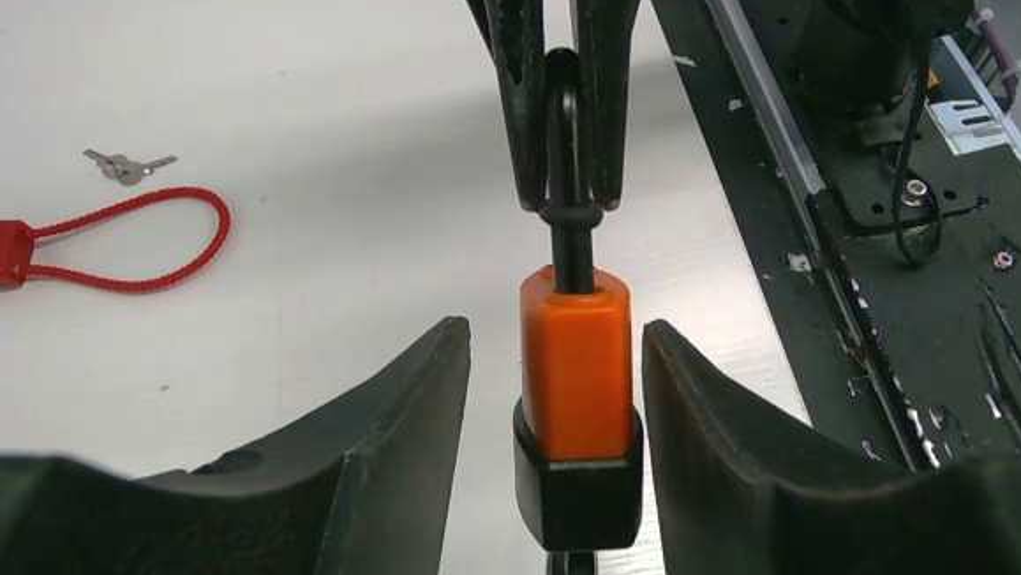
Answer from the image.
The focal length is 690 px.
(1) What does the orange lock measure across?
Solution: Approximately 17 mm
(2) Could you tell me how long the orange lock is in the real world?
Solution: Approximately 27 mm
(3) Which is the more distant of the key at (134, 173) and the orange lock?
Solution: The key
